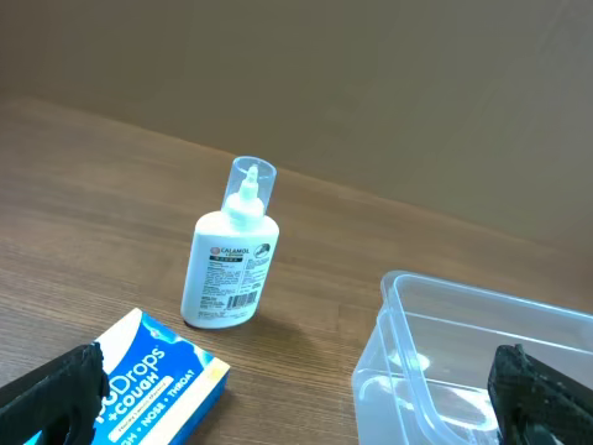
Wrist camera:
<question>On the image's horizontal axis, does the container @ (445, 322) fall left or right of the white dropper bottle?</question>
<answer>right</answer>
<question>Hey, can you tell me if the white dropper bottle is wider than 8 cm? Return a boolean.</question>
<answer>false</answer>
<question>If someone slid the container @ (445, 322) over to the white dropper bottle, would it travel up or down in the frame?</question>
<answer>up</answer>
